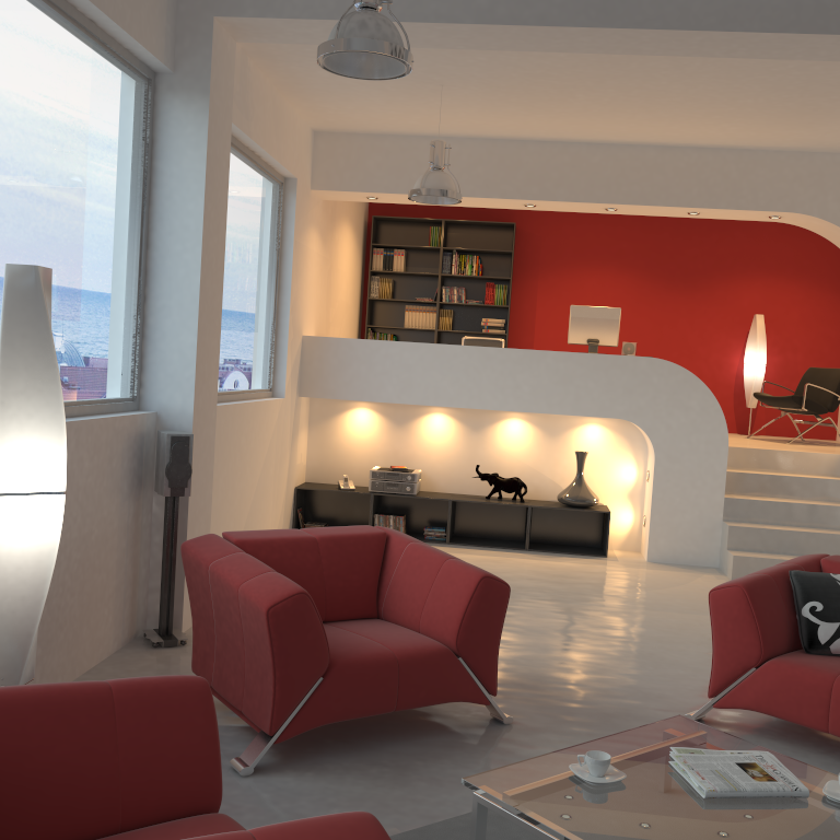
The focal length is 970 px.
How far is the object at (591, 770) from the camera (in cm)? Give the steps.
Edges: (572, 772), (624, 772)
True size ≈ 16.2 cm
Apparent size = 624 − 572 = 52 px
Distance from the camera = focal length × true size / apparent size = 970 × 16.2 / 52 = 302.2 cm
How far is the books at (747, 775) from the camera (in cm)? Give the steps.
Edges: (671, 748), (808, 794)
True size ≈ 46.3 cm
Apparent size = √((808 − 671)² + (794 − 748)²) = 145 px
Distance from the camera = focal length × true size / apparent size = 970 × 46.3 / 145 = 309.7 cm
